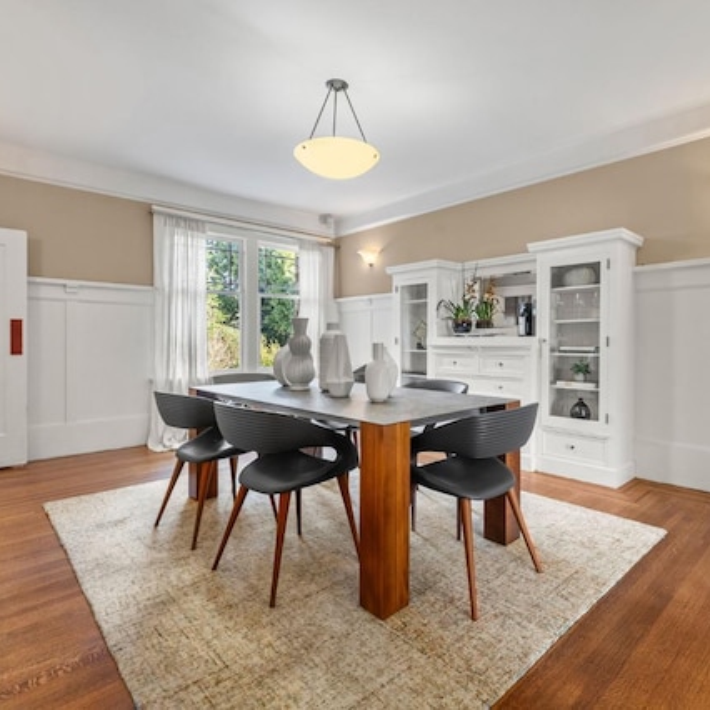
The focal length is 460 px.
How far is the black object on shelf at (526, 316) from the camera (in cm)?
407.0
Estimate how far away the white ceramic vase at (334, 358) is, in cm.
256.1
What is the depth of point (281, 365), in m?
2.887
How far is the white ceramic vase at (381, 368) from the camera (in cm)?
231.8
